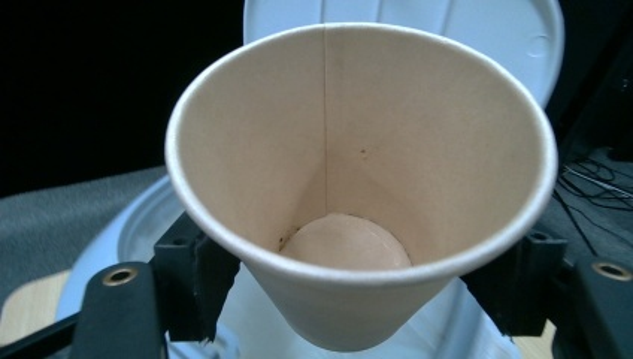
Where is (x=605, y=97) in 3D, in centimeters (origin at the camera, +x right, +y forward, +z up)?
(110.5, 123.1, 30.9)

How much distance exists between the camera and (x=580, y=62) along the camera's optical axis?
3.741ft

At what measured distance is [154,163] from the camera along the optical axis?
145.3 cm

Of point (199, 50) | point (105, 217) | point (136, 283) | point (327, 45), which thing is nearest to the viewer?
point (136, 283)

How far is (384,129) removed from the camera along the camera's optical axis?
95 mm

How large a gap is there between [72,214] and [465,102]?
5.571ft

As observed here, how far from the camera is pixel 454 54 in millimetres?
72

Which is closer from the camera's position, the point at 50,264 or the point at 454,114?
the point at 454,114

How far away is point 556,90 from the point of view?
4.010ft

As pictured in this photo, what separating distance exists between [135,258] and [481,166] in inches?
6.91

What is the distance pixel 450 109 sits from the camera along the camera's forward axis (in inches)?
3.08

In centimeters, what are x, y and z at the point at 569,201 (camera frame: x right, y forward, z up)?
(119.3, 151.5, -10.4)

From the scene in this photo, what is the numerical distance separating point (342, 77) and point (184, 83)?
133.4cm

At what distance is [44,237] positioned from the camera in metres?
1.295

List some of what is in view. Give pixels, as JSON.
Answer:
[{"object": "tan paper cup", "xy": [359, 171]}]

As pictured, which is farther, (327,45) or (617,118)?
(617,118)

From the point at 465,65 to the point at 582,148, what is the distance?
6.603 feet

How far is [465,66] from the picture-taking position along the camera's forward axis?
71mm
